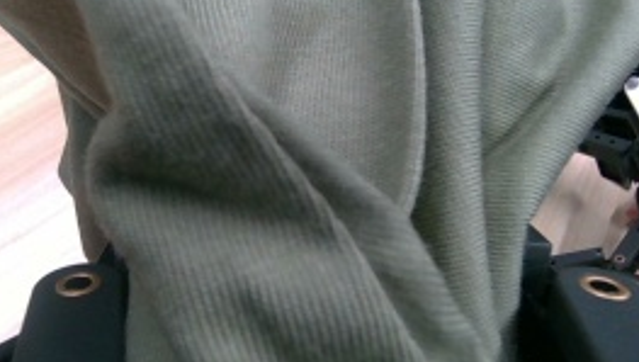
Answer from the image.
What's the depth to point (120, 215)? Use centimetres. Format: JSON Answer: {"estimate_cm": 6.2}
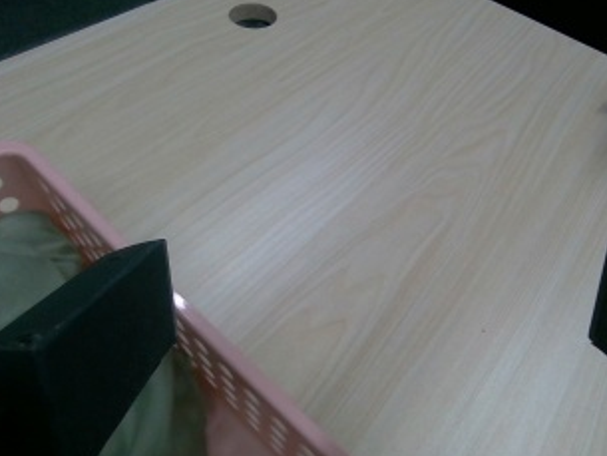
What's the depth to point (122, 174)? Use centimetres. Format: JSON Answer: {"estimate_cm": 32.7}
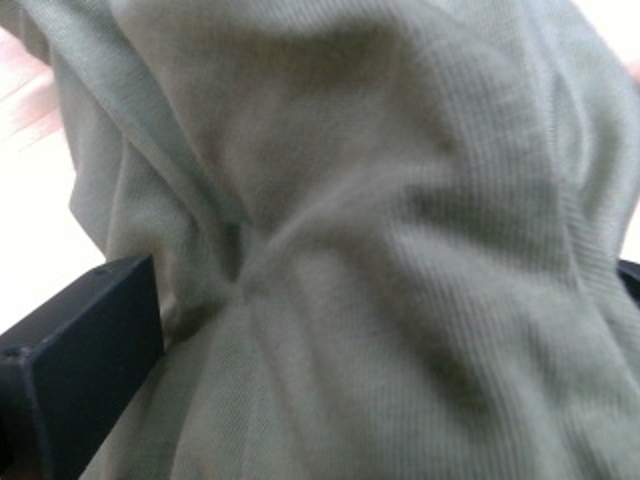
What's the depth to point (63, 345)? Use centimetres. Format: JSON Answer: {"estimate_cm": 6.2}
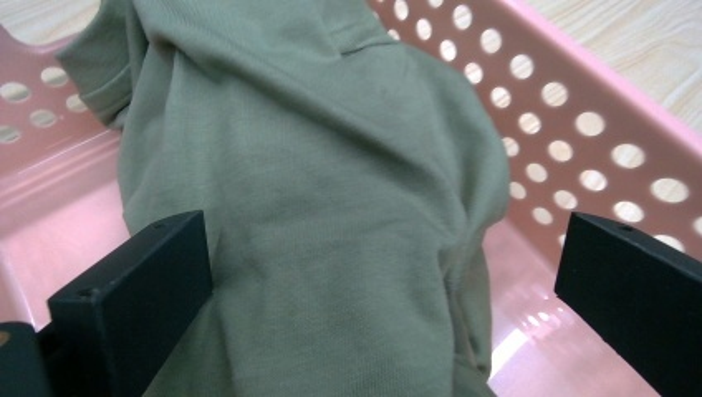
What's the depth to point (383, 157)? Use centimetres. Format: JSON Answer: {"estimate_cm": 9.7}
